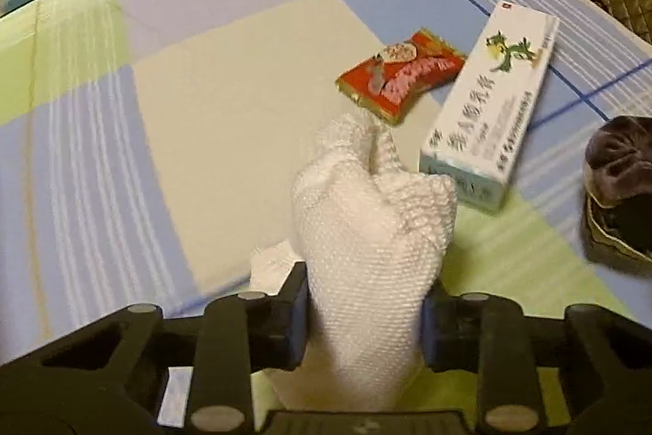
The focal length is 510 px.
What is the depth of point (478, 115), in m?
0.22
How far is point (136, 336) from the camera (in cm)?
7.8
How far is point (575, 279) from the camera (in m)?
0.20
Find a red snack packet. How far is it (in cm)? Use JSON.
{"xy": [398, 75], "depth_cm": 25.3}
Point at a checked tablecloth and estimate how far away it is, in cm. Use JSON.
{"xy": [216, 75], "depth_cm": 28.3}
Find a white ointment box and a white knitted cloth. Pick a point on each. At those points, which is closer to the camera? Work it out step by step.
White ointment box: at (489, 106), depth: about 22.5 cm
White knitted cloth: at (375, 238), depth: about 12.7 cm
Depths: 12.7 < 22.5
Closer to the camera: white knitted cloth
